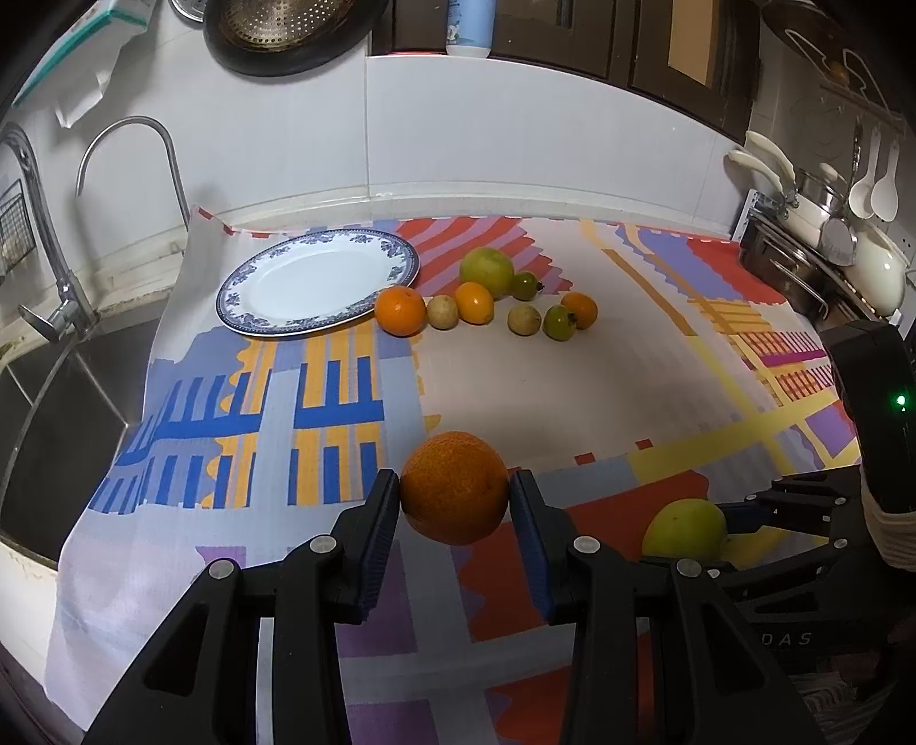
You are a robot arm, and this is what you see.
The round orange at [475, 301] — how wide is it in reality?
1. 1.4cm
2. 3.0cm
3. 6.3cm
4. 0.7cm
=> 2. 3.0cm
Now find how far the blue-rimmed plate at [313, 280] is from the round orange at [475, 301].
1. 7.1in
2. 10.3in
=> 1. 7.1in
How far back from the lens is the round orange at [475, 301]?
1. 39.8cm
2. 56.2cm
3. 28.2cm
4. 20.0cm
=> 3. 28.2cm
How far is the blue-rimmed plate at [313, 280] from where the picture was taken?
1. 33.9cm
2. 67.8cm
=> 1. 33.9cm
